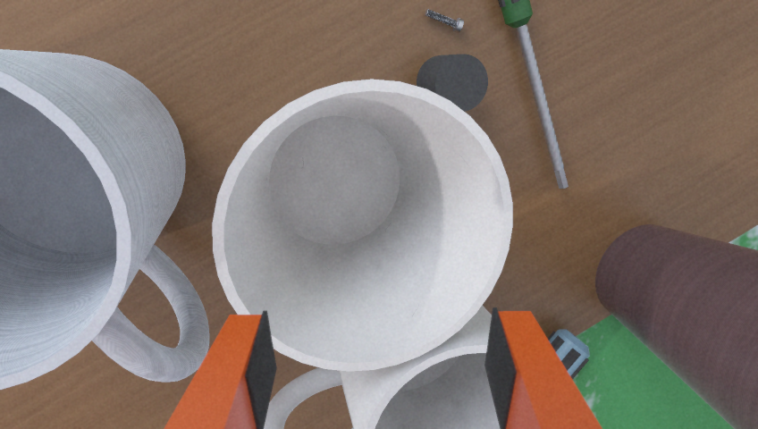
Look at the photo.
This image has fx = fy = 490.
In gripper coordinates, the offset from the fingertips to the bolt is 2.9 centimetres to the right, 4.2 centimetres up and 13.8 centimetres forward.
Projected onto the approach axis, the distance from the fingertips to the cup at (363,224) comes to 10.9 centimetres.
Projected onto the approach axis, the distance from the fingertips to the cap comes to 11.2 centimetres.
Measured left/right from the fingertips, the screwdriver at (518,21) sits 5.8 centimetres to the right.
